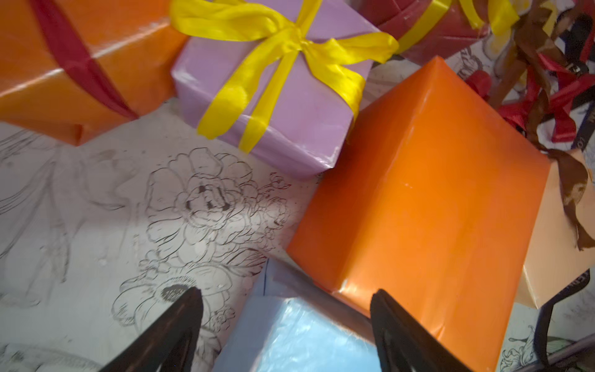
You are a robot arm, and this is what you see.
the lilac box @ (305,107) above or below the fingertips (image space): above
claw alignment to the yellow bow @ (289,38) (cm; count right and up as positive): 0.1, 10.6
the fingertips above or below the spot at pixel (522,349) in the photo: above
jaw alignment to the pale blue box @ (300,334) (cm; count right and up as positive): 0.9, -6.3
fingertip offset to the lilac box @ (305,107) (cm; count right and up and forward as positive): 1.4, 6.4, 10.3
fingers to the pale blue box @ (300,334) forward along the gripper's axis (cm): 2.1
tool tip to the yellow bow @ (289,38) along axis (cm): 11.2
